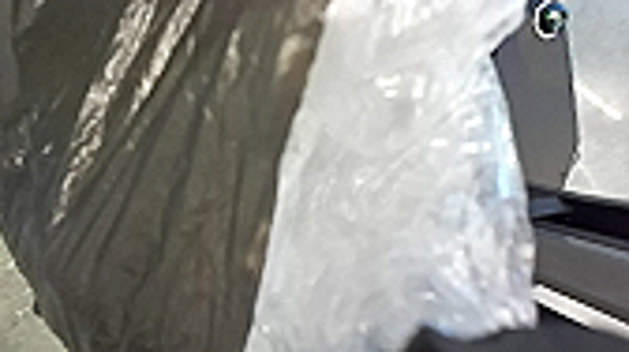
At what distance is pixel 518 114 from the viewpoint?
0.51 meters

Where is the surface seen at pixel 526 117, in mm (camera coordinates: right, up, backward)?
(319, 88, -511)

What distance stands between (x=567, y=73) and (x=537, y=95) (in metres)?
0.08

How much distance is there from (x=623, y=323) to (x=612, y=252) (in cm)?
3.6

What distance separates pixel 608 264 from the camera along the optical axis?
7.25 inches

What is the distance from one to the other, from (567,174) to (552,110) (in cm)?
11.3

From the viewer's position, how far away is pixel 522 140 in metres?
0.51

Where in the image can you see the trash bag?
(159, 189)

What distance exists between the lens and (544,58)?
51.9cm

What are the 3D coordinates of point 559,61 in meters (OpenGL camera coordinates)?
(0.384, 0.179, -0.531)

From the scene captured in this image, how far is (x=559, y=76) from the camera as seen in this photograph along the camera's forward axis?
1.750 feet

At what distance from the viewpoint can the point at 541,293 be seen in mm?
192

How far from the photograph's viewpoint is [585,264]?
187 mm

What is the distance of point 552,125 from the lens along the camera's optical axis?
1.749 ft

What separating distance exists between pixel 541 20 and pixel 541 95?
0.357ft
